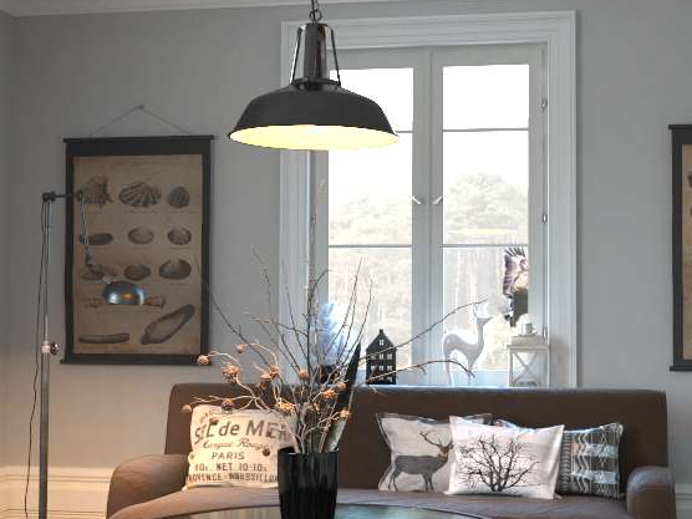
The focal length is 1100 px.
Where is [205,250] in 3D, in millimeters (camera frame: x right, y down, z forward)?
(-684, -43, 5505)

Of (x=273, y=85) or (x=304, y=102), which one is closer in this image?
(x=304, y=102)

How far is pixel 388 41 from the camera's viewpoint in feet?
17.6

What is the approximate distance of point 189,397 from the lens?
16.1 ft

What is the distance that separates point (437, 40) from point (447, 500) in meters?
2.29

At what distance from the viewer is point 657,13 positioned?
506cm

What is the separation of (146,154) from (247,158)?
508 millimetres

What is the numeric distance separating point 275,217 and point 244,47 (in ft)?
2.82

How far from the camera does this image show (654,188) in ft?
16.5

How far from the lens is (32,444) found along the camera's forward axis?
5723 mm

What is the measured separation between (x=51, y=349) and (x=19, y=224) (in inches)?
55.9

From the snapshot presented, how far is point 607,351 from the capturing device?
506 cm

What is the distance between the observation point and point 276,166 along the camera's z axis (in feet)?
18.0

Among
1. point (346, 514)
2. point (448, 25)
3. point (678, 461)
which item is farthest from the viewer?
point (448, 25)

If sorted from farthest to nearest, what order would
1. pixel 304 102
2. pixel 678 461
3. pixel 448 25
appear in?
1. pixel 448 25
2. pixel 678 461
3. pixel 304 102

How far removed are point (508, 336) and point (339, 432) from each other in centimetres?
218

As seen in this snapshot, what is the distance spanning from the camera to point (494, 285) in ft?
17.2

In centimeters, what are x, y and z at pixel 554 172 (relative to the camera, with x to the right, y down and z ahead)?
(98, -41, 514)

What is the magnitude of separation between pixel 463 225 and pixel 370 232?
1.51 feet

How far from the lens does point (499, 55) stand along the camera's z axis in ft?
17.3

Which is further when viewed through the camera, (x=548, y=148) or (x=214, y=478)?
(x=548, y=148)

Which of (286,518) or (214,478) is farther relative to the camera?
(214,478)

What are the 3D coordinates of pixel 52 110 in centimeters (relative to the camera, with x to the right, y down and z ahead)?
(-149, -76, 577)
